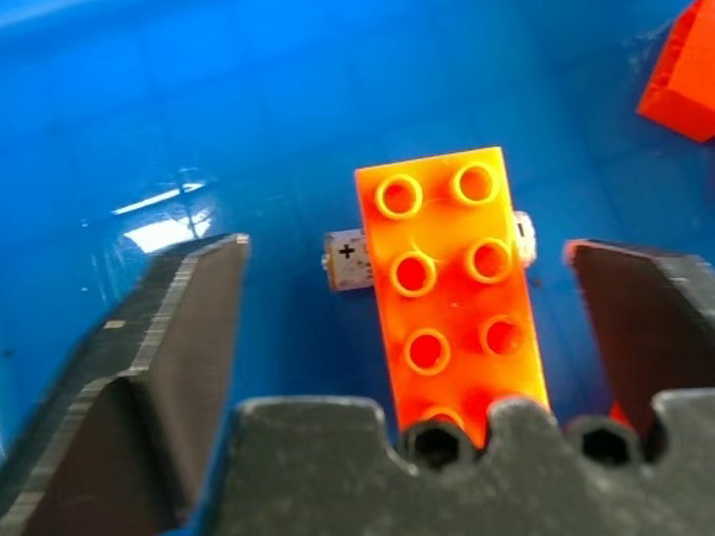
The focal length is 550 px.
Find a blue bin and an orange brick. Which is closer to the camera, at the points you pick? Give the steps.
Blue bin: pixel (56, 74), depth ≈ 14.0 cm
Orange brick: pixel (454, 285), depth ≈ 10.4 cm
Comparison: 10.4 < 14.0
Closer: orange brick
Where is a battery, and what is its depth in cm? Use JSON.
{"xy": [345, 260], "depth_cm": 12.6}
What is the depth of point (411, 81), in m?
0.14
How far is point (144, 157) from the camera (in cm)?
13.7
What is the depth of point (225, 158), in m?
0.14
